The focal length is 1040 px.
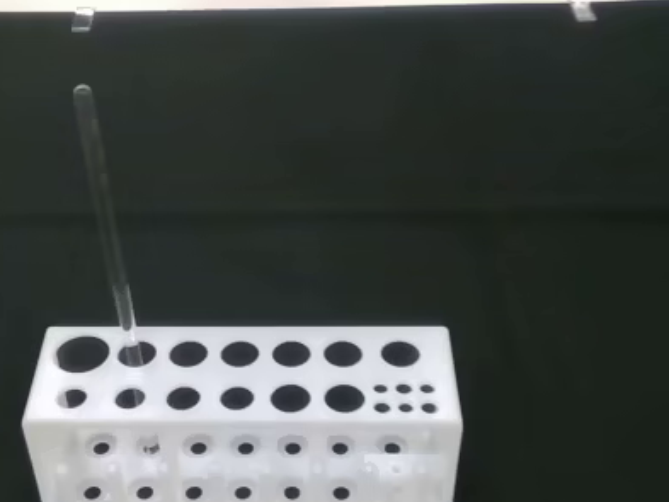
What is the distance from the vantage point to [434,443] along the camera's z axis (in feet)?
1.79

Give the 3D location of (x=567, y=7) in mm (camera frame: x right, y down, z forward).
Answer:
(237, -249, 1084)

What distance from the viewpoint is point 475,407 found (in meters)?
0.67

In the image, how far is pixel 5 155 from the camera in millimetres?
857

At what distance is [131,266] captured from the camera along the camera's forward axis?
756 mm

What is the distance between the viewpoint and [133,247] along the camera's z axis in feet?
2.53

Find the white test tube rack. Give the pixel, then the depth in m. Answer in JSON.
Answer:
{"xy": [240, 448], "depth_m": 0.550}

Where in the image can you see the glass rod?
(106,218)

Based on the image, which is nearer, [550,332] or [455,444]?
[455,444]

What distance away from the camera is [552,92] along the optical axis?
959 millimetres

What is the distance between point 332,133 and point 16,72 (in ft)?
1.01

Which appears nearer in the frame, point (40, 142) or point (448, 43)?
point (40, 142)

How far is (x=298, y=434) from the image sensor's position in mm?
542

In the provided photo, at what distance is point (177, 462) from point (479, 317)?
10.23 inches

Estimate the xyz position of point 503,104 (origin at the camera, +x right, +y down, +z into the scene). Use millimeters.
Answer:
(150, -131, 941)

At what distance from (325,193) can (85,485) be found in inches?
13.38

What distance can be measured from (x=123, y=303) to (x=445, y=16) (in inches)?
24.28

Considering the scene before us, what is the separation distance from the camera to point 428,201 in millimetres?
828

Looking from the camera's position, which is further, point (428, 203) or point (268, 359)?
point (428, 203)
